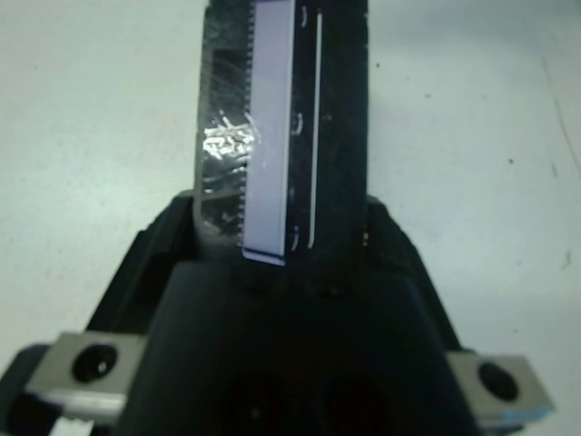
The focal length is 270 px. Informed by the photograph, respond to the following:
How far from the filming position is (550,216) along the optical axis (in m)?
0.16

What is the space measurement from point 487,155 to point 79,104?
21.0 centimetres

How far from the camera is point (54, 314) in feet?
0.32

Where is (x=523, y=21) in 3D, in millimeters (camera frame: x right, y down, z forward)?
(178, -143, 182)

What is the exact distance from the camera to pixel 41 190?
103 mm

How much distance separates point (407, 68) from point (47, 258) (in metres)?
0.20

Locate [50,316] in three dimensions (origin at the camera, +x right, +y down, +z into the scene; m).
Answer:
(-0.083, 0.035, 0.096)

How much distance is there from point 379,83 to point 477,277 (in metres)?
0.12

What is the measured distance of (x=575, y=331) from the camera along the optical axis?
0.15m

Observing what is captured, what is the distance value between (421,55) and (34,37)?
199mm

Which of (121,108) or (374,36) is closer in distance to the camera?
(121,108)

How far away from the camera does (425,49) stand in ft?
0.52

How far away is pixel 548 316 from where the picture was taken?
5.71 inches

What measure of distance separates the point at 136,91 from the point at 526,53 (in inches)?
9.87

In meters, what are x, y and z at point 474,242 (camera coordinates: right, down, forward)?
(0.105, 0.012, 0.142)

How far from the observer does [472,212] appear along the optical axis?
0.474 ft

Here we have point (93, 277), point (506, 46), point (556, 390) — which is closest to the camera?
point (93, 277)

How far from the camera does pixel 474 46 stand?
0.17m

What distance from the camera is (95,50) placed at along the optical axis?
0.12m

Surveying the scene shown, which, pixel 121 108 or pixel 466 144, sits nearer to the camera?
pixel 121 108

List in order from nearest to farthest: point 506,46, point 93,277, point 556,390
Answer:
point 93,277 < point 556,390 < point 506,46

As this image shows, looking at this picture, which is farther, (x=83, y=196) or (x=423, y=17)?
(x=423, y=17)

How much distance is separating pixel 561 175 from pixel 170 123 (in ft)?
0.77
